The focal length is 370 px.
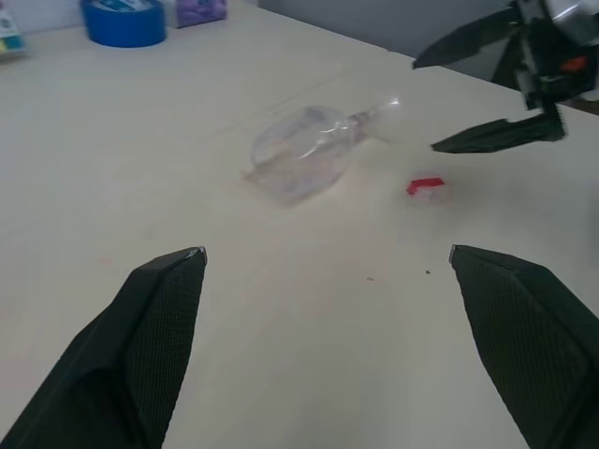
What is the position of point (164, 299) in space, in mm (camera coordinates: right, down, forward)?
(-27, 15, 74)

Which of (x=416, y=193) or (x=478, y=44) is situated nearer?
(x=478, y=44)

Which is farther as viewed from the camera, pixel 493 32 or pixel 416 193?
pixel 416 193

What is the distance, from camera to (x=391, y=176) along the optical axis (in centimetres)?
36.7

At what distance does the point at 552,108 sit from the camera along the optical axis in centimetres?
25.3

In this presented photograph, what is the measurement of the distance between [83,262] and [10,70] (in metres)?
0.366

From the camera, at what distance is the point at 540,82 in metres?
0.251

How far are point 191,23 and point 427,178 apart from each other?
1.768 ft

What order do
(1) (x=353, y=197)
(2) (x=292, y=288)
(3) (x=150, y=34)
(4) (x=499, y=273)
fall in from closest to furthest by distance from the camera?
(4) (x=499, y=273)
(2) (x=292, y=288)
(1) (x=353, y=197)
(3) (x=150, y=34)

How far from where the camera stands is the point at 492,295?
82 millimetres

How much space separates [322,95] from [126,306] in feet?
1.533

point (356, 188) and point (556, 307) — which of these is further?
point (356, 188)

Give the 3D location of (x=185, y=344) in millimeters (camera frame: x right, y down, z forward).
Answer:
(-26, 27, 85)

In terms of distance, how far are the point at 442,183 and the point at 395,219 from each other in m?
0.078

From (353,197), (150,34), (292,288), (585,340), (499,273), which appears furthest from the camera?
(150,34)

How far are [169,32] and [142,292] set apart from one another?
2.242ft

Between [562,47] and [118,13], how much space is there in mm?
555

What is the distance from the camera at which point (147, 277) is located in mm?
76

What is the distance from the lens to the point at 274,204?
1.059 ft

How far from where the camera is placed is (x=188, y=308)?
8.8 centimetres

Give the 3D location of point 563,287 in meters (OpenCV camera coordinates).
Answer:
(0.050, 0.012, 0.070)

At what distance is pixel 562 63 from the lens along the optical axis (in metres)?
0.242

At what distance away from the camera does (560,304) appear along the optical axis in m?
0.066
